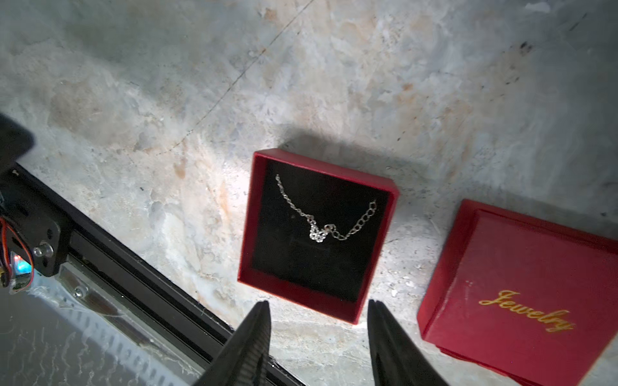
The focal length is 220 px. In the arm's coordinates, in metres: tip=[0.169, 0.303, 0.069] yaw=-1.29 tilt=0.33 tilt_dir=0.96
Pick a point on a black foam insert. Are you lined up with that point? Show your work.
Black foam insert: at (327, 266)
Going straight down, the gripper lands at: (334, 249)
Error right in the picture ≈ -0.005 m
Error up in the picture ≈ -0.013 m
Picture right, in the arm's axes = (cos(yaw), sin(yaw)) = (cos(-1.29), sin(-1.29)) = (0.277, -0.961)
Picture up, in the arm's axes = (-sin(yaw), cos(yaw)) = (0.961, 0.277)
Move = error right × picture right + error up × picture up = -0.005 × (0.277, -0.961) + (-0.013) × (0.961, 0.277) = (-0.014, 0.001) m
New position = tip + move = (0.169, 0.303) + (-0.014, 0.001) = (0.155, 0.304) m
Length of the move = √((-0.014)² + 0.001²) = 0.014 m
Lined up (within 0.02 m)? 0.014 < 0.02, so yes
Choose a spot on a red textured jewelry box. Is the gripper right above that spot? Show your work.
Red textured jewelry box: at (518, 311)
Going straight down, the gripper lands at: (334, 249)
Error right in the picture ≈ 0.104 m
Error up in the picture ≈ -0.015 m
Picture right, in the arm's axes = (cos(yaw), sin(yaw)) = (cos(-1.29), sin(-1.29)) = (0.277, -0.961)
Picture up, in the arm's axes = (-sin(yaw), cos(yaw)) = (0.961, 0.277)
Move = error right × picture right + error up × picture up = 0.104 × (0.277, -0.961) + (-0.015) × (0.961, 0.277) = (0.014, -0.104) m
New position = tip + move = (0.169, 0.303) + (0.014, -0.104) = (0.183, 0.199) m
Length of the move = √(0.014² + (-0.104)²) = 0.105 m
Lined up (within 0.02 m)? 0.105 ≥ 0.02, so no
